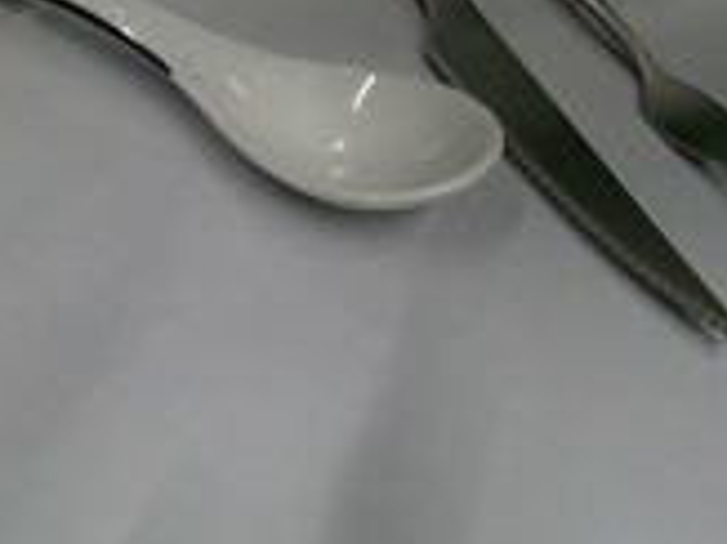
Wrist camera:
At what distance from the camera does the white ceramic spoon at 278,100 appear, in inches? Answer in JSON.
Answer:
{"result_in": 8.1}
At what distance from the camera does the spot at 42,363 appear, in inches? Answer in JSON.
Answer:
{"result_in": 6.4}
At what distance from the camera does the fork at 635,42 appear, in inches? Answer in JSON.
Answer:
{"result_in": 10.1}
At what distance from the camera does the spot at 131,73 appear, in inches? Answer in JSON.
Answer:
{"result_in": 8.4}
At what distance from the camera does the knife at 501,82 appear, in inches? Answer in JSON.
Answer:
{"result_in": 9.2}
At what distance from the camera does the spot at 136,234 appear, in inches? Answer in JSON.
Answer:
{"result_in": 7.3}
